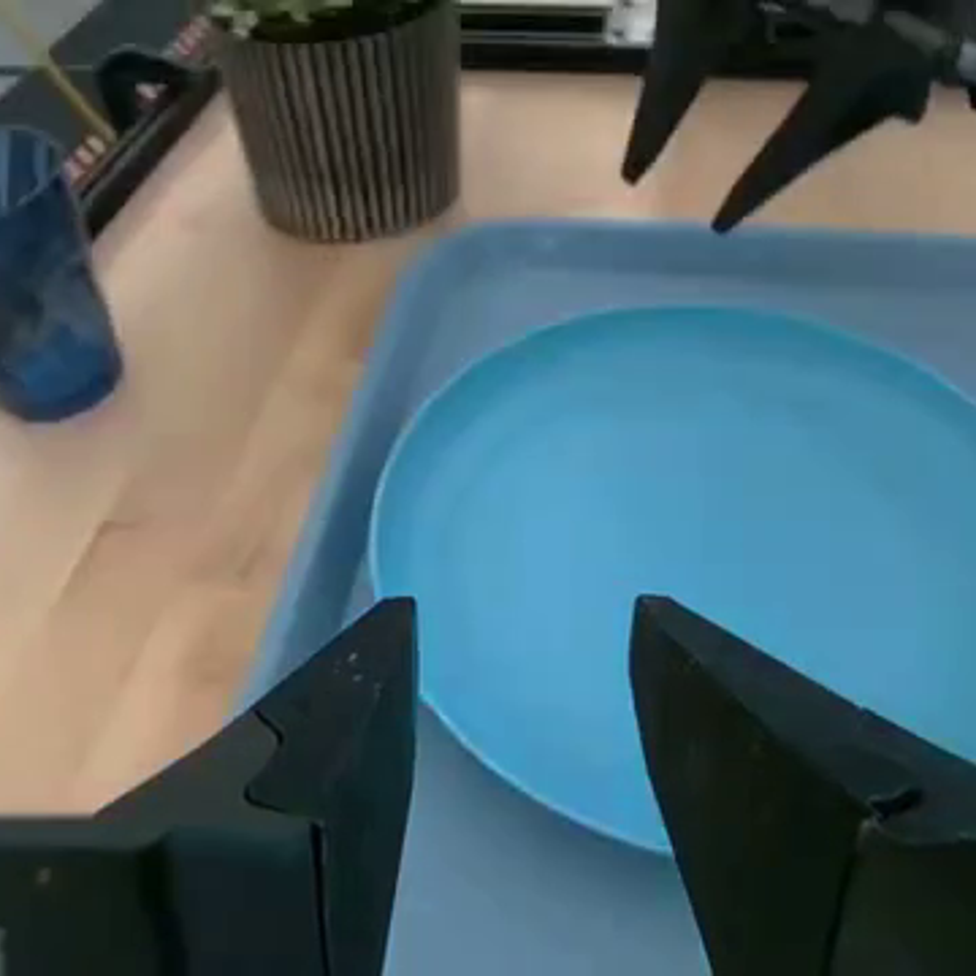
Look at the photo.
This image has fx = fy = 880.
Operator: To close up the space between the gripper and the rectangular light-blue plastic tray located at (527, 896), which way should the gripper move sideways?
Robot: right
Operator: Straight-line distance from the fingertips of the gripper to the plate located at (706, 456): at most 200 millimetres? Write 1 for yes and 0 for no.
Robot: 0
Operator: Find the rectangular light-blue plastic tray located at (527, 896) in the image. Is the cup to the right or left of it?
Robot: left
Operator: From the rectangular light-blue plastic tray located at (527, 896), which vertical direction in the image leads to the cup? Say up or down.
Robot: up
